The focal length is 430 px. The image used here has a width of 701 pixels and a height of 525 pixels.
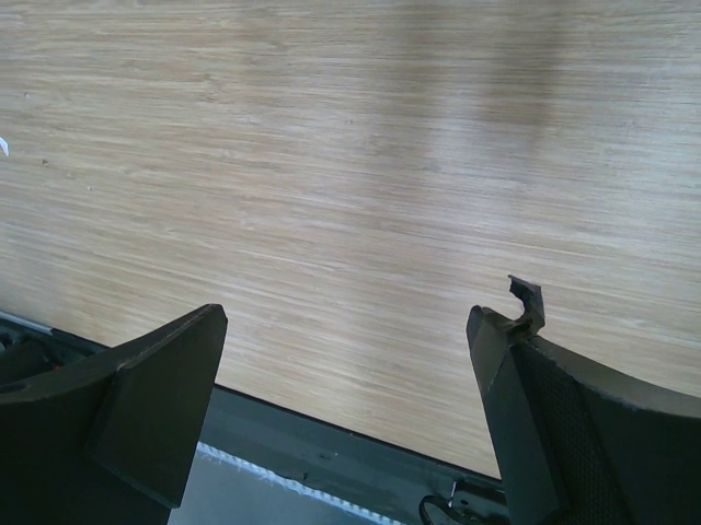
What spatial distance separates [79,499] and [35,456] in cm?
1.8

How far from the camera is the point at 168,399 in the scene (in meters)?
0.105

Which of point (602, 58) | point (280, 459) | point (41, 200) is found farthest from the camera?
point (280, 459)

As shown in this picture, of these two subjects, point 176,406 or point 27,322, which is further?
point 27,322

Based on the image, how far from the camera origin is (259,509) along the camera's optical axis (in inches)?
20.56

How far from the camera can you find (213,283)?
346mm

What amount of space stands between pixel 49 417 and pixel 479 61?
7.92 inches

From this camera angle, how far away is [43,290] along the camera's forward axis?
1.520ft

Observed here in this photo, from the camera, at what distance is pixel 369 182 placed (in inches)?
9.68

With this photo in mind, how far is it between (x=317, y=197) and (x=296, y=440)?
26.1cm

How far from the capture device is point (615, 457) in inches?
2.65

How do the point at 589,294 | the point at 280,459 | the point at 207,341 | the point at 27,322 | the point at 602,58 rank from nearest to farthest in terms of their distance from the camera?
the point at 207,341, the point at 602,58, the point at 589,294, the point at 280,459, the point at 27,322

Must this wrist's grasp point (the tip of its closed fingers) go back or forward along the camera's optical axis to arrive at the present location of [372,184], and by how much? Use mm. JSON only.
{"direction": "forward", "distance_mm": 96}

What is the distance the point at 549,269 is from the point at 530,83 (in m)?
0.097

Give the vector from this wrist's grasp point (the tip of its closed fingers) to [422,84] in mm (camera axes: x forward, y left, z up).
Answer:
(58, -37, 104)

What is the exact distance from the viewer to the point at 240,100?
0.823 feet

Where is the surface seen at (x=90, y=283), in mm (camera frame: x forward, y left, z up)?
(419, 258, -22)

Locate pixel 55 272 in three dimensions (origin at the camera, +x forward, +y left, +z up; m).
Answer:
(0.435, 0.304, -0.011)

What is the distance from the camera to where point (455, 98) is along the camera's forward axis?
0.205m

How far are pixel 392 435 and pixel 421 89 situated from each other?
27.3 centimetres

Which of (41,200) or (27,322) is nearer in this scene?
(41,200)

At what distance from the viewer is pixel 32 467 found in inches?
2.44

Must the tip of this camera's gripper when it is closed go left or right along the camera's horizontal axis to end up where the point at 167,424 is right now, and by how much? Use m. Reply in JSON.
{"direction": "left", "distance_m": 0.043}

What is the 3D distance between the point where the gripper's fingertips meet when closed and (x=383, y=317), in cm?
14.8

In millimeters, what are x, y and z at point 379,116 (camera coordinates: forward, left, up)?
(224, -14, 76)

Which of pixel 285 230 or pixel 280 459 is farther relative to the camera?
pixel 280 459

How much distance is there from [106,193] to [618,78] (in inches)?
13.70
